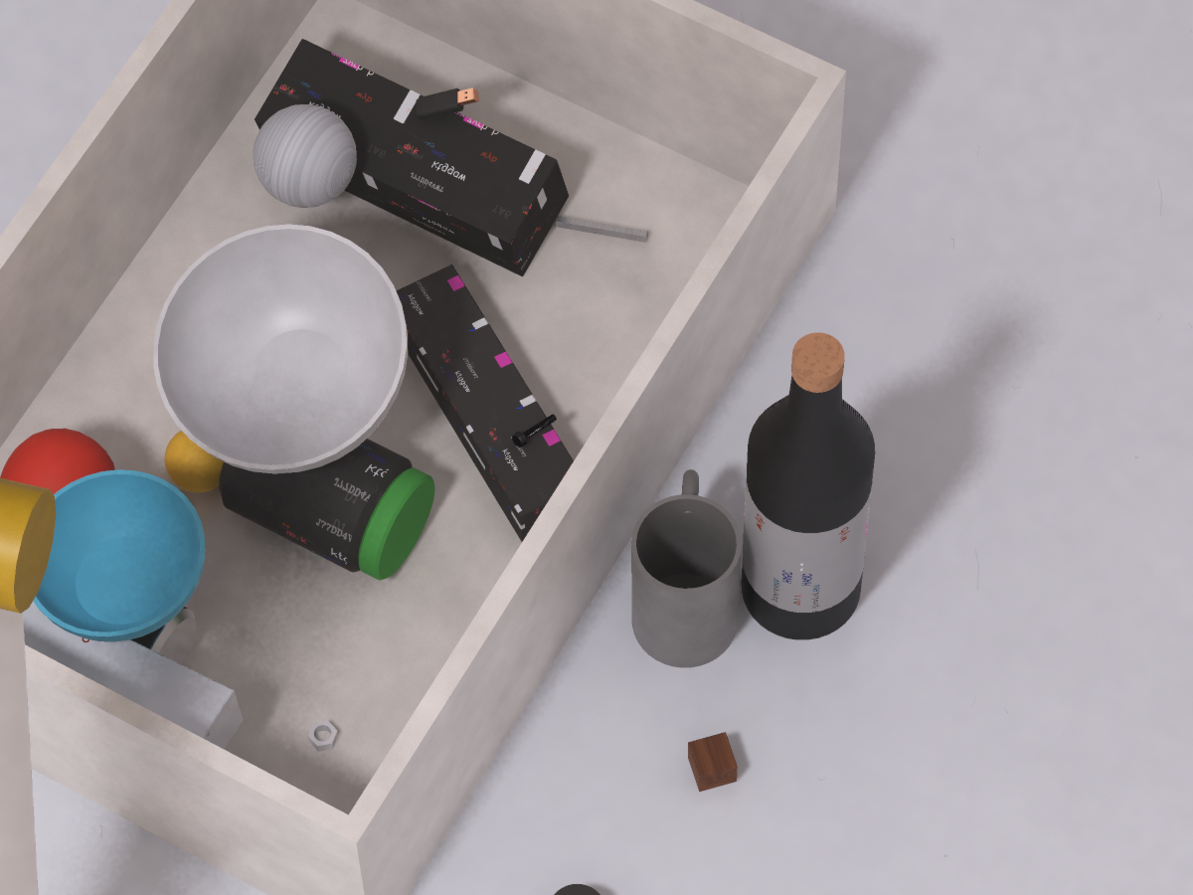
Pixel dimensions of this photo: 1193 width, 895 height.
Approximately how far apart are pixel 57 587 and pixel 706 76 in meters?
0.539

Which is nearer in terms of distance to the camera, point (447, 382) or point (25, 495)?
point (25, 495)

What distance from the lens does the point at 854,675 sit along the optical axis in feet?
8.697

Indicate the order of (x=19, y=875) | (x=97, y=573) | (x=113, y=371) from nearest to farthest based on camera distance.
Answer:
1. (x=19, y=875)
2. (x=97, y=573)
3. (x=113, y=371)

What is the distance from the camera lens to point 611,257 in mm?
2791

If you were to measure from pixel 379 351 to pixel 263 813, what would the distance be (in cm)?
32.8

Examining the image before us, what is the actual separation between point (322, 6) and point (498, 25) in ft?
0.470

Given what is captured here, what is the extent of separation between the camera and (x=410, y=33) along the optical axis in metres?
2.875

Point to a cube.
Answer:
[712, 762]

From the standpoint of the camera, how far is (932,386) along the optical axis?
274.7cm

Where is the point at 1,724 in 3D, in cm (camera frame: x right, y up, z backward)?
(-30.4, -14.2, -216.1)

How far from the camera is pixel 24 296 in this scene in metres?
2.652

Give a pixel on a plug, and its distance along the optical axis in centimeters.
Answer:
(444, 102), 273.8 centimeters

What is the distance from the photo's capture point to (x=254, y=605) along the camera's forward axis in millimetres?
2674

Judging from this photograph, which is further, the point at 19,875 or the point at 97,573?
the point at 97,573

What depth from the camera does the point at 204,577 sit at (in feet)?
8.805

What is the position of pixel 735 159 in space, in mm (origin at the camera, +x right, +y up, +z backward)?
(92, 190, -2796)

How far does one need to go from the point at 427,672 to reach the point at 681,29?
17.34 inches

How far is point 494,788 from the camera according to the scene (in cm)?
261.7
